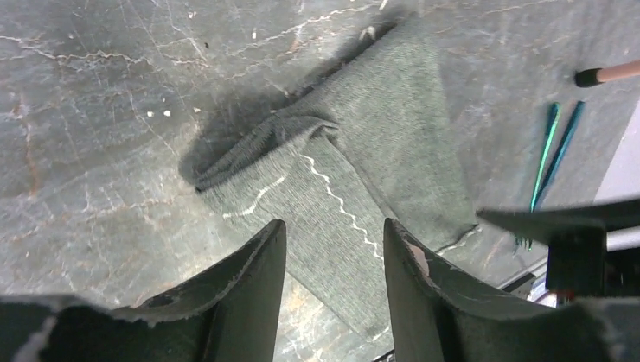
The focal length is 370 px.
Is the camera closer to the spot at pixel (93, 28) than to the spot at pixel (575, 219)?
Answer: Yes
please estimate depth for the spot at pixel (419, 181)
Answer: 11.8 inches
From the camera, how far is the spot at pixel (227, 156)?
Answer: 7.6 inches
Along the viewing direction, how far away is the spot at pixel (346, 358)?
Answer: 14.4 inches
